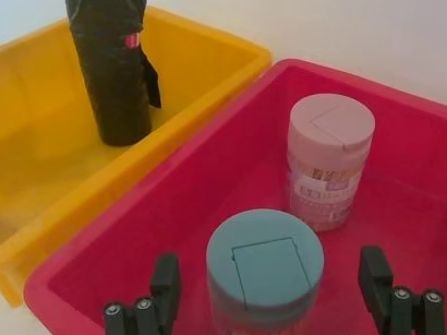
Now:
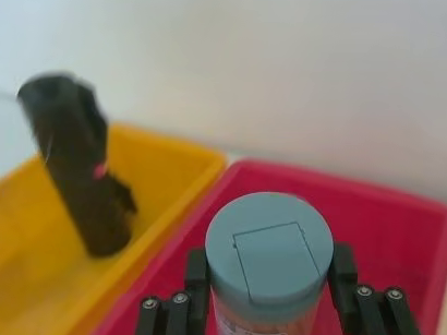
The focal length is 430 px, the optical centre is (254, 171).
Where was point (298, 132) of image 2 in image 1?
[345, 48]
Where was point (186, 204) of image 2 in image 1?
[226, 92]
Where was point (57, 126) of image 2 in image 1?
out of view
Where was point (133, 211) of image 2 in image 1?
[156, 103]
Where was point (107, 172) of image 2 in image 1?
[139, 46]
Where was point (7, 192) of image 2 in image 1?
[20, 57]
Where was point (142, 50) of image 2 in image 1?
out of view
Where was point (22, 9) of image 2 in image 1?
out of view
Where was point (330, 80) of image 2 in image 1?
out of view
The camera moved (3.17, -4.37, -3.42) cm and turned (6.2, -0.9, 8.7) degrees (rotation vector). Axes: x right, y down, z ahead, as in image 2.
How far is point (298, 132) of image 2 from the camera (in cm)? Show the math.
In image 1: (345, 48)
Lens distortion: small
Without the rotation = (345, 48) rotated by (-6.2, 0.9, -8.7) degrees = (334, 84)
Parallax in y = 84 - 132 = -48 px
Pixels from centre = 84 - 171 = -87 px
Depth = (focal length * move down - pixels from centre * move ahead) / parallax = (430 * (-4.37) - (-87) * (-3.42)) / (-48) = (-1879.1 - 297.54) / (-48) = -2176.64 / (-48) = 45.3 cm
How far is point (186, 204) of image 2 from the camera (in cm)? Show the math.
In image 1: (226, 92)
Lens distortion: small
Without the rotation = (226, 92) rotated by (-6.2, 0.9, -8.7) degrees = (225, 144)
Parallax in y = 144 - 204 = -60 px
Pixels from centre = 144 - 171 = -27 px
Depth = (focal length * move down - pixels from centre * move ahead) / parallax = (430 * (-4.37) - (-27) * (-3.42)) / (-60) = (-1879.1 - 92.34) / (-60) = -1971.44 / (-60) = 32.9 cm
